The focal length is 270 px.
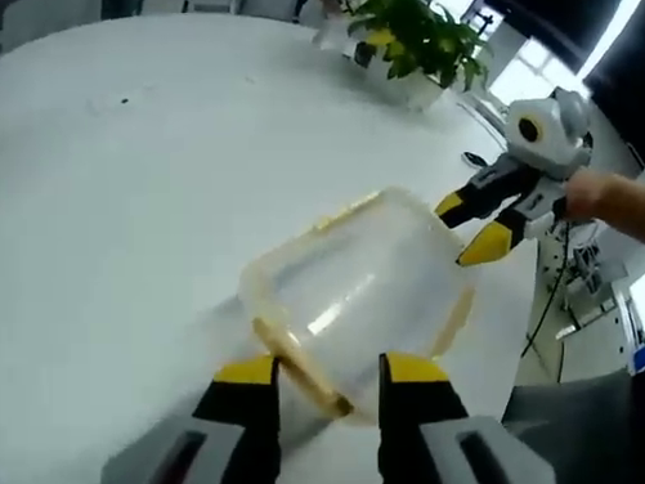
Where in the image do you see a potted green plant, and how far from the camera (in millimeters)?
[412, 30], 427 millimeters

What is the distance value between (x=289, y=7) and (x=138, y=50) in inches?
101.75

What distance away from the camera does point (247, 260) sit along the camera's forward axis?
209 mm

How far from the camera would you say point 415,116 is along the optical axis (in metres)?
0.585

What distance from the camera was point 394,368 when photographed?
0.103m

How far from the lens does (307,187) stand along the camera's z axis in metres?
0.283

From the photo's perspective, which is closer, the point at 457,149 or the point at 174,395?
the point at 174,395

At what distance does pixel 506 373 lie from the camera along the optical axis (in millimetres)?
240

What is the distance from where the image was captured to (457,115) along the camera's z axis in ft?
2.798

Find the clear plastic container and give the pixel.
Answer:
(357, 290)

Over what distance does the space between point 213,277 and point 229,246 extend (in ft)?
0.101

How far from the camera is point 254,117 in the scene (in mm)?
323

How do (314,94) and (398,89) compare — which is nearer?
(314,94)

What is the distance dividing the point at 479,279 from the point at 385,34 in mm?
502

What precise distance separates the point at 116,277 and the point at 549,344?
2969mm

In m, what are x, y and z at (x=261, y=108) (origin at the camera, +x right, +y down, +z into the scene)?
(-0.087, -0.185, 0.343)

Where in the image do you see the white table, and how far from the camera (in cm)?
[106,180], 18.8 cm

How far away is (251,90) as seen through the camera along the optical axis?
0.365 meters

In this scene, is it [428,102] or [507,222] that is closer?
[507,222]

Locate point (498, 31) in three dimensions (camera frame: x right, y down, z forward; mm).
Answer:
(3307, -3965, 3136)
